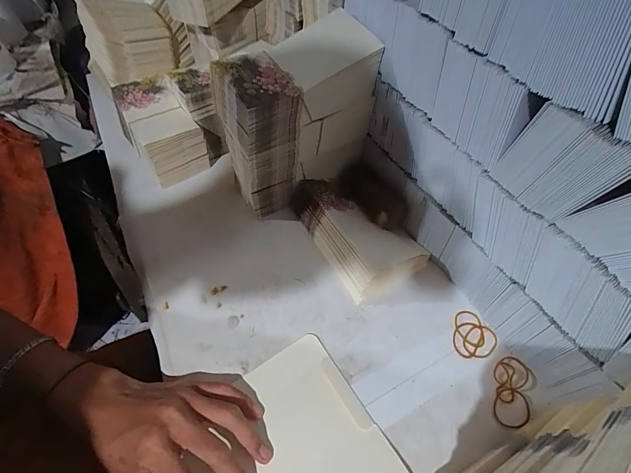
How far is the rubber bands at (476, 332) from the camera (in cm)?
36.1
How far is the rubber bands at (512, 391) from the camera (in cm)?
33.1
